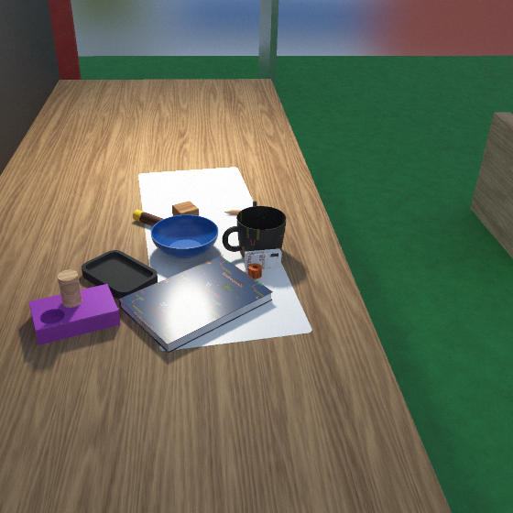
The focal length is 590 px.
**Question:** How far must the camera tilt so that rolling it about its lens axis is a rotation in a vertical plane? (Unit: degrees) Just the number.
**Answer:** 33

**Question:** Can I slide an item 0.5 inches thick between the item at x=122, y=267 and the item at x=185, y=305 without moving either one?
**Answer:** no

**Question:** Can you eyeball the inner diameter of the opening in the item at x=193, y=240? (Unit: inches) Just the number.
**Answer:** 4.6

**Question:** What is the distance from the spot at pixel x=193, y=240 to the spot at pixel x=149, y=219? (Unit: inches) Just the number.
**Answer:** 4.0

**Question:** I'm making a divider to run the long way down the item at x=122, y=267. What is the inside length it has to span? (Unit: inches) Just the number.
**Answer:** 4.2

